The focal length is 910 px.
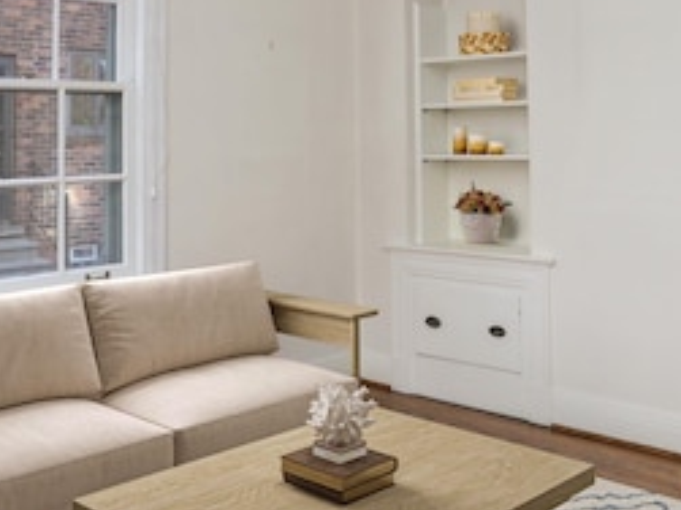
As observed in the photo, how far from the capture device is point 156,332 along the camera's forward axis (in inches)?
135

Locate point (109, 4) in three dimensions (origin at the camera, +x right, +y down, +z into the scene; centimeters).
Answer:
(-99, -107, 375)

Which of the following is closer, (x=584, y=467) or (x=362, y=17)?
(x=584, y=467)

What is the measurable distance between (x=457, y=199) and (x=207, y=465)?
273 centimetres

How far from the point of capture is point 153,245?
3922 millimetres

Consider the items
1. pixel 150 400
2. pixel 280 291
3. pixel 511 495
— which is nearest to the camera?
pixel 511 495

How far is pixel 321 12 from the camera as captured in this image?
465cm

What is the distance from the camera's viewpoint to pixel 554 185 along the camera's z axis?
13.9ft

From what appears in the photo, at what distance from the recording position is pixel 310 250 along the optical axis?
4.67 meters

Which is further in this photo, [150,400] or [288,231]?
[288,231]

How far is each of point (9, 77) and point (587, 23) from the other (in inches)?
97.6

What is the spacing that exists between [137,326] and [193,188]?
894mm

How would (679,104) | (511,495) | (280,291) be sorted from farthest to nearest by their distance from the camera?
(280,291), (679,104), (511,495)

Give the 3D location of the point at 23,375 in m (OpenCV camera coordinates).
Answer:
(-1.06, 0.40, 3.00)

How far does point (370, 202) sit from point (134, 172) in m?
1.45

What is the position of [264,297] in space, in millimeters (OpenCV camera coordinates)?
(-329, 172, 3871)

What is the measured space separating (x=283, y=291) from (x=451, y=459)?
2.10 meters

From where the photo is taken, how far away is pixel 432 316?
15.3 ft

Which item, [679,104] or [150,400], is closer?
[150,400]

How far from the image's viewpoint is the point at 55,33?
3548 mm

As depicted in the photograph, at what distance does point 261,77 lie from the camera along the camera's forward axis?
14.2 ft

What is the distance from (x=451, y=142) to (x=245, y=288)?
1.57 metres

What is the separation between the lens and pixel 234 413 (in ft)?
10.2
